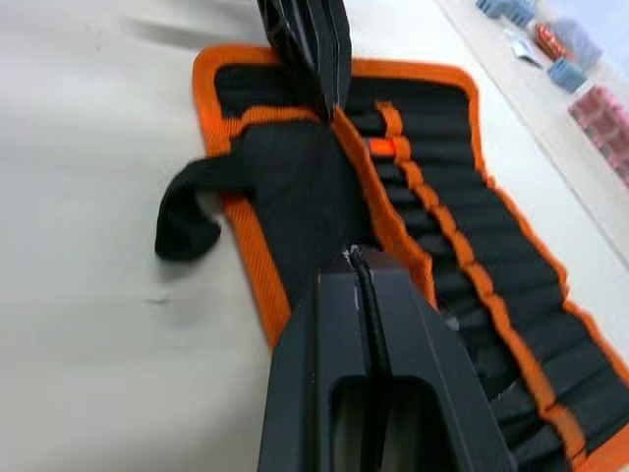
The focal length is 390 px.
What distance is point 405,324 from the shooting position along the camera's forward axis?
0.212 feet

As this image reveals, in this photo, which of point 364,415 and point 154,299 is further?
point 154,299

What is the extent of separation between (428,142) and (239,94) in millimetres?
95

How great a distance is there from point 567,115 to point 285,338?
42.0 centimetres

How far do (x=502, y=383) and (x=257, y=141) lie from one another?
126 mm

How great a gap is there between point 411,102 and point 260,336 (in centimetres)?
14.9

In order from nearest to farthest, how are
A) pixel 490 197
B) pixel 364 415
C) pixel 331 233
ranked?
pixel 364 415
pixel 331 233
pixel 490 197

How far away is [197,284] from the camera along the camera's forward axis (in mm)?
112

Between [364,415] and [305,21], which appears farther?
[305,21]

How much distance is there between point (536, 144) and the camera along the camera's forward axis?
0.966 feet

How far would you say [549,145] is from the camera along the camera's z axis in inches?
12.15

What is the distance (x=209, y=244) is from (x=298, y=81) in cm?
8.7

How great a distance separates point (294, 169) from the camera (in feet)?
0.479

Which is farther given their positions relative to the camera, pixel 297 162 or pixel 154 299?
pixel 297 162

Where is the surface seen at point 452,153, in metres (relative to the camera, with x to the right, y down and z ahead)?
(0.070, -0.040, 0.194)

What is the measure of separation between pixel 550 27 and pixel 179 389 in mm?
599

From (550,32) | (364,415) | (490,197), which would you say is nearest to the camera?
(364,415)

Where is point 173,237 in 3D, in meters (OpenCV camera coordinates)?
(-0.042, 0.001, 0.115)

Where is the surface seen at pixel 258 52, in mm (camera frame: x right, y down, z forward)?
(-24, -79, 168)

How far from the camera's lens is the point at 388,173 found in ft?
0.552

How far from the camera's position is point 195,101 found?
0.153 metres

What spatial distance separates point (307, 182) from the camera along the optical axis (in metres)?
0.145

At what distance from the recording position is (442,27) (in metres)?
0.343
